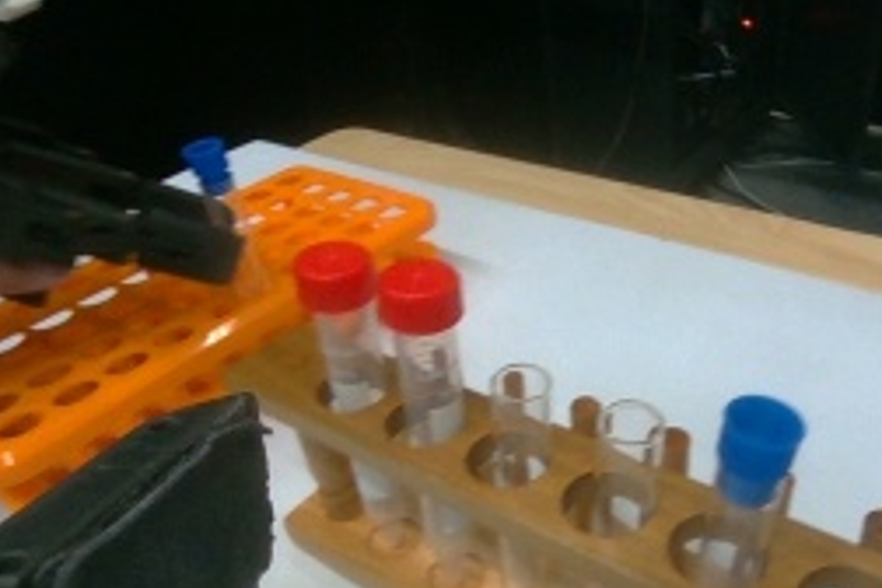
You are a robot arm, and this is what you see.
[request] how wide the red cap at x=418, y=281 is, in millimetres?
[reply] 19 millimetres
